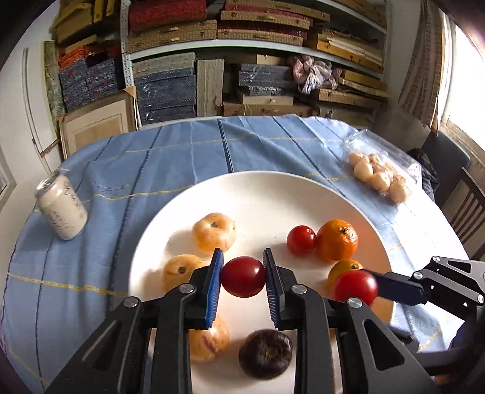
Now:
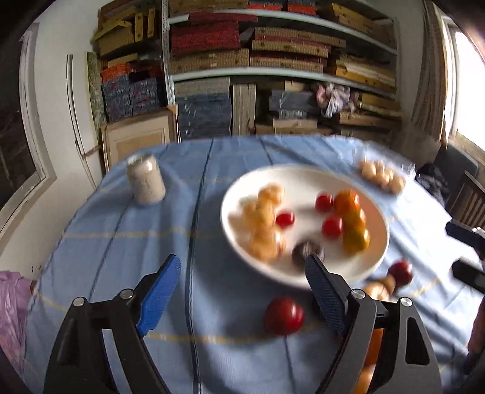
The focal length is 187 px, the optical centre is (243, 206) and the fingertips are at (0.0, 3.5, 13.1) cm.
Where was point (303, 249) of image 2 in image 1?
[258, 355]
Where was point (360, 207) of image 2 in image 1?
[357, 246]
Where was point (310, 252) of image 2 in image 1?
[269, 359]
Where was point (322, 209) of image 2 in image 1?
[298, 252]
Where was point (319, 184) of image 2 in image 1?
[294, 201]
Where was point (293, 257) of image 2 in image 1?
[242, 361]
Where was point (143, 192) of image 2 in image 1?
[56, 226]
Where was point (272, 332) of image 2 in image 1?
out of view
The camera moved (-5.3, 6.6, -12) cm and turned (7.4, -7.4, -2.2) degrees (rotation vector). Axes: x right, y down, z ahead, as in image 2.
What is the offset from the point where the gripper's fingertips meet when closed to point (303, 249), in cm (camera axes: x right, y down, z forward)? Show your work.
Match in image 1: (258, 355)
Lens distortion: too large to triangulate
Depth ≈ 20.6 cm
Right of the camera ≈ 6.9 cm
Down from the camera ≈ 5.1 cm
Offset = (right, down, depth) − fingertips = (6.9, 5.1, 20.6) − (0.0, 3.5, 13.1) = (6.9, 1.6, 7.5) cm
Between the fingers? no
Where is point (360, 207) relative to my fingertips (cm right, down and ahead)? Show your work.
Match in image 1: (357, 246)
Lens distortion: large, but it has little effect on this depth
Corrected for the turn = (357, 246) rotated by (-7.4, 7.4, 2.2) degrees = (397, 283)
Parallax in y = 283 − 207 = 76 px
Pixels from centre = 283 − 206 = 77 px
Depth = (focal length × move down − pixels from centre × move ahead) ÷ parallax = (187 × 6.6 − 77 × (-12)) ÷ 76 = (1234.2 − (-924)) ÷ 76 = 2158.2 ÷ 76 = 28.4 cm
Right of the camera ≈ 20.7 cm
Down from the camera ≈ 0.2 cm
Offset = (right, down, depth) − fingertips = (20.7, 0.2, 28.4) − (0.0, 3.5, 13.1) = (20.7, -3.3, 15.3) cm
Between the fingers? no
